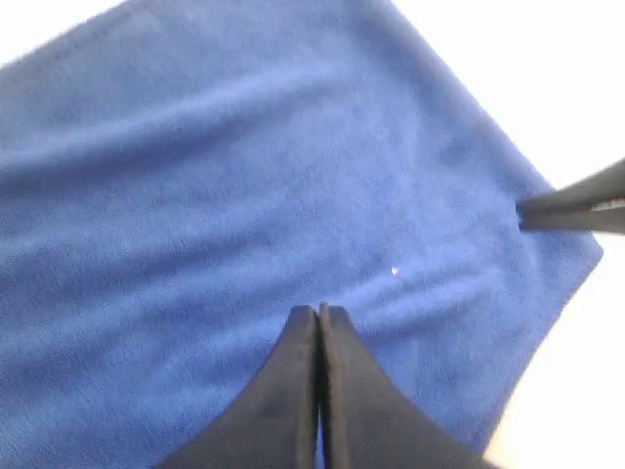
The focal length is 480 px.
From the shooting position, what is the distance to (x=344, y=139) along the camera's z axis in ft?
0.868

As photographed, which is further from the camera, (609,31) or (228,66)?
(609,31)

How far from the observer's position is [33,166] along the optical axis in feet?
0.628

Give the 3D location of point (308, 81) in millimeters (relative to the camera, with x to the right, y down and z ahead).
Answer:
(-1, -70, 259)

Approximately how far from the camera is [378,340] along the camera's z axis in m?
0.241

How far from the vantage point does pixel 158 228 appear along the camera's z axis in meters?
0.208

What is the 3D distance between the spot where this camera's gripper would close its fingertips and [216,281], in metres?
0.103

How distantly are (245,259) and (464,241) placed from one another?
0.136 meters

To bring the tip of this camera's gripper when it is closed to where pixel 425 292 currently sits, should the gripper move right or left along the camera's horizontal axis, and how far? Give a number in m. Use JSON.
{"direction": "right", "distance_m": 0.061}

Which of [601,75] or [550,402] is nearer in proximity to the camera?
[550,402]

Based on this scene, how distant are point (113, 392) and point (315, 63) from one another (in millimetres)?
188

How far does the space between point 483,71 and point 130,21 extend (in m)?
0.228

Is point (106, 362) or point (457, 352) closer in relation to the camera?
point (106, 362)

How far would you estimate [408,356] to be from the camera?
0.247m

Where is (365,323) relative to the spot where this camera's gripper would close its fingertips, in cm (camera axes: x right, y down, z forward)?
(2.6, 2.4, 12.0)

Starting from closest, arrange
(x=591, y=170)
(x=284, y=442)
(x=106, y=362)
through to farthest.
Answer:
(x=284, y=442)
(x=106, y=362)
(x=591, y=170)

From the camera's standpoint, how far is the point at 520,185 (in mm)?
317

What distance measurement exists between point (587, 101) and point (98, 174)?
35.9 cm

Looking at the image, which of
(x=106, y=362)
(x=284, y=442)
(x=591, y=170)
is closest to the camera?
(x=284, y=442)

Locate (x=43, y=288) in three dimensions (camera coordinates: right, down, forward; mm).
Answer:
(-101, 29, 183)

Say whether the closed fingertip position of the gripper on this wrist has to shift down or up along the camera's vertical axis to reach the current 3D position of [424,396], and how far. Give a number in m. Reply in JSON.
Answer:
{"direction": "down", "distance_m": 0.061}

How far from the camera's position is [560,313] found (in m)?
0.306

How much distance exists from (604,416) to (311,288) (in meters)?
0.216

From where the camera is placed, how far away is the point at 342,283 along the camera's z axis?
0.791 ft

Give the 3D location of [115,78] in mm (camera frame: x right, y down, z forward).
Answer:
(-87, -60, 217)

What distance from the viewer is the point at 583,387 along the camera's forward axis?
0.301 m

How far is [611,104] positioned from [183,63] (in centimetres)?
34.4
